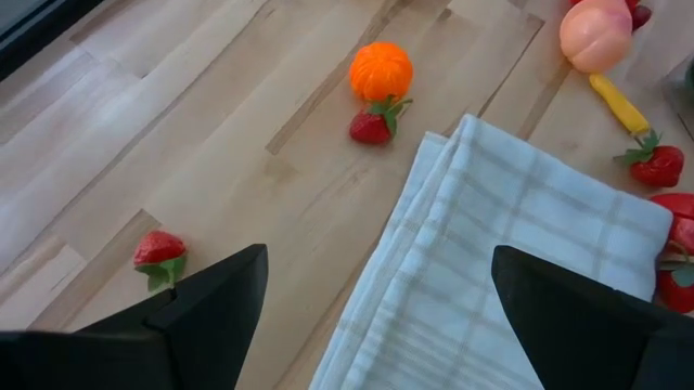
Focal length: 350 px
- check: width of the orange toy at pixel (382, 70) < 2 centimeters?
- no
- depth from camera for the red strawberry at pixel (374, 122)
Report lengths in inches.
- ~10.8 inches
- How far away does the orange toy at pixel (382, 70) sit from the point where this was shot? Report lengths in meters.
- ~0.278 meters
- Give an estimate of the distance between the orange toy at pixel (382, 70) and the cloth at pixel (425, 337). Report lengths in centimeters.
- ~19.9 centimeters
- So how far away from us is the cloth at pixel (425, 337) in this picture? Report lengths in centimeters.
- ~22.5 centimeters
